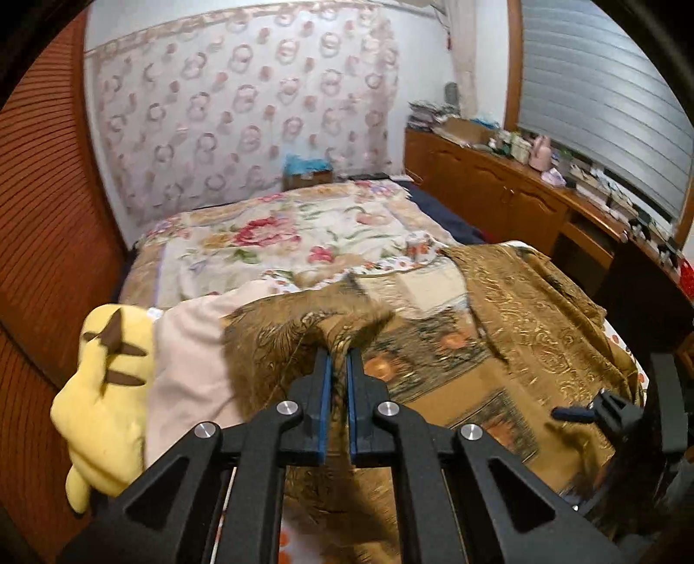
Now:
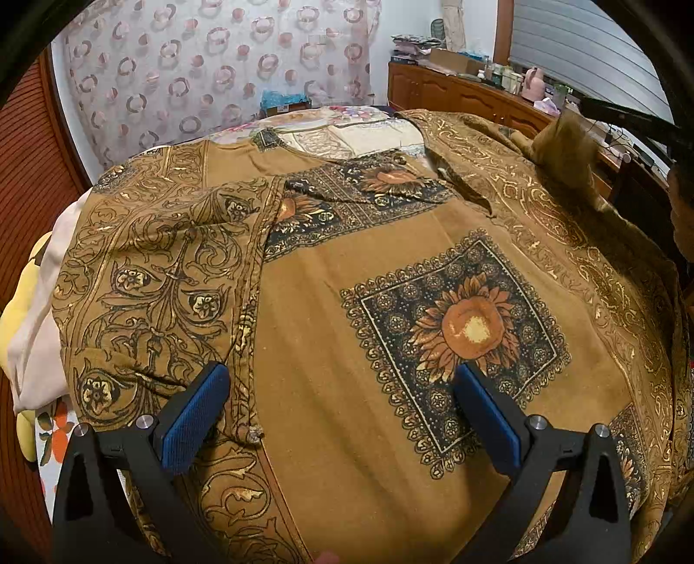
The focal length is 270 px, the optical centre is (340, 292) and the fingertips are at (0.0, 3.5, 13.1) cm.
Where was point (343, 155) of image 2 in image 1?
[414, 313]
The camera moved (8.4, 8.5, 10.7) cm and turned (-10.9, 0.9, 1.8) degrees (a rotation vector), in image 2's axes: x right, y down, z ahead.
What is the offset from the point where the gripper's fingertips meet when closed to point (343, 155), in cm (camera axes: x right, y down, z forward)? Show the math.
Same point in image 1: (414, 313)
Lens distortion: too large to triangulate
Depth by eye ≈ 22.4 cm
Right of the camera ≈ 0.3 cm
Down from the camera ≈ -12.5 cm
From the fingertips = (right, down, depth) - fingertips = (0.3, -12.5, 22.4) - (0.0, 3.5, 13.1) = (0.3, -16.0, 9.3) cm
Would closing now pinch that exact spot? no
